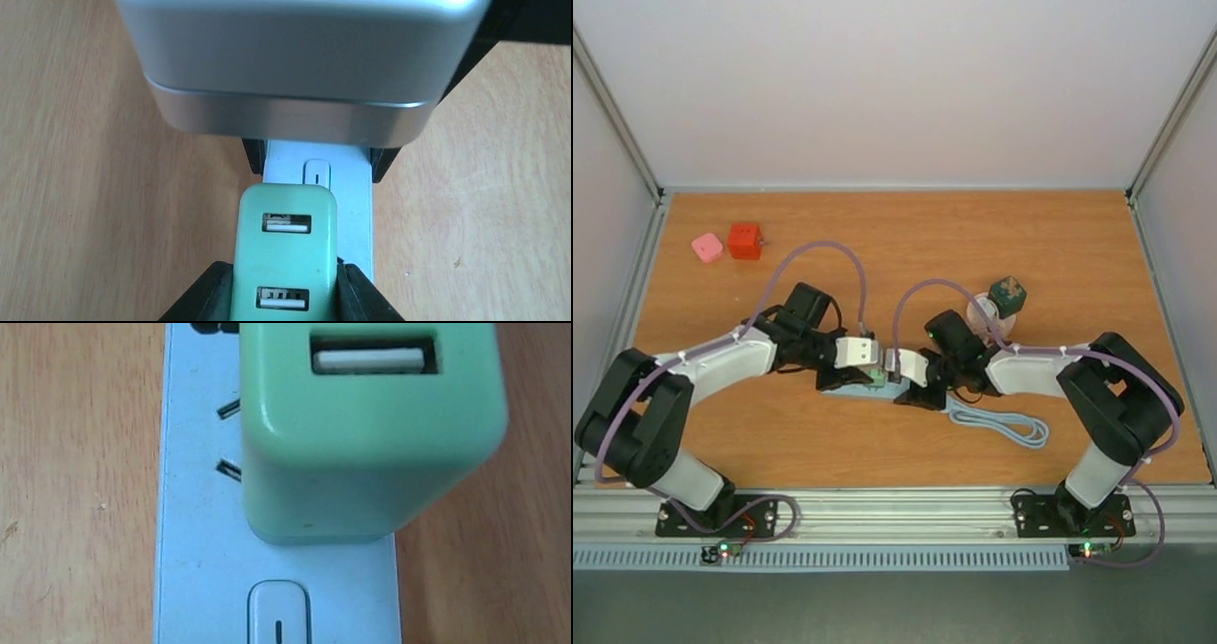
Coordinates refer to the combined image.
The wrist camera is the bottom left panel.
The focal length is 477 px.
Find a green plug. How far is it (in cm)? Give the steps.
Position in the image: (368, 410)
Edges: (241, 386), (503, 386)
Span in pixels = 503 - 241 = 262 px
True span ≈ 2.5 cm
Distance from the camera = focal length × true span / span in pixels = 477 × 2.5 / 262 = 4.6 cm
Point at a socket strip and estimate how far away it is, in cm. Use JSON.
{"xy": [208, 591], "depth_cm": 8.4}
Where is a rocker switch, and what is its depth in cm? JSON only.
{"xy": [279, 635], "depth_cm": 8.2}
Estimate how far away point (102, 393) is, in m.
0.126
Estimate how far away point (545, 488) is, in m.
0.122
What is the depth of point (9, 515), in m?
0.116
